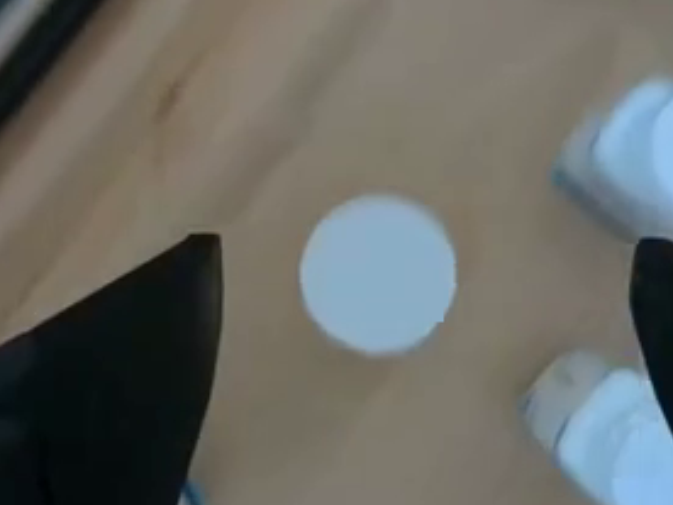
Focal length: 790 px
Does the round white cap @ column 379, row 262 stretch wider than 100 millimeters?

Nope.

